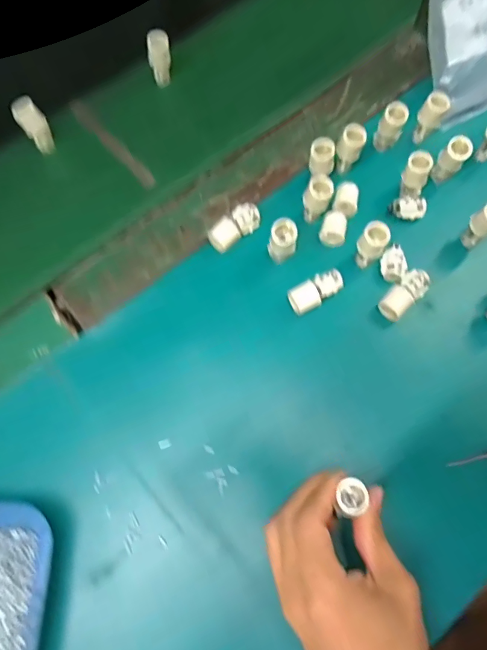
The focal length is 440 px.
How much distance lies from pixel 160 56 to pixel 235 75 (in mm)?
336

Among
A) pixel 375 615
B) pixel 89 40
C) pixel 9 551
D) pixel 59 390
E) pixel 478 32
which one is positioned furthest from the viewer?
pixel 89 40

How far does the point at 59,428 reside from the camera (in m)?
0.310

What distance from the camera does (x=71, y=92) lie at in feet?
2.263

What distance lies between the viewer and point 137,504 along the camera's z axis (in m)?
0.297

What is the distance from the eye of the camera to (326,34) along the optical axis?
2.080 feet

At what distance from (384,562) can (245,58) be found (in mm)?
710

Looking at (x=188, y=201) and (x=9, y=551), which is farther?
(x=188, y=201)

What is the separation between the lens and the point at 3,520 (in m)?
0.287

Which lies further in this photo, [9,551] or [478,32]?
[478,32]

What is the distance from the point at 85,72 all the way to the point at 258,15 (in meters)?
0.279

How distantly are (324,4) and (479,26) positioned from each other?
0.321 metres

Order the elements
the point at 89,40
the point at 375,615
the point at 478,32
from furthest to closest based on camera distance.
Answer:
the point at 89,40
the point at 478,32
the point at 375,615

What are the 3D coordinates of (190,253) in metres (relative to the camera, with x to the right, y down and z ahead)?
(-0.044, -0.058, 0.361)

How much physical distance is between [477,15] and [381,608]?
1.460ft

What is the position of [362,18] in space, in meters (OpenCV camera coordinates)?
(0.161, -0.413, 0.595)

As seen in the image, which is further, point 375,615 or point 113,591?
point 113,591

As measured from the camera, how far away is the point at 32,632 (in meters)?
0.254

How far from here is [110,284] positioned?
353 millimetres

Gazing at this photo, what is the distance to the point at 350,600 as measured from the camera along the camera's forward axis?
22.5 centimetres

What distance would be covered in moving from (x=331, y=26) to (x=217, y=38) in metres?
0.174

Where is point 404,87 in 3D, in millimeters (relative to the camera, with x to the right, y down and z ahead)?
(154, -227, 422)

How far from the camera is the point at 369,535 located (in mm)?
257
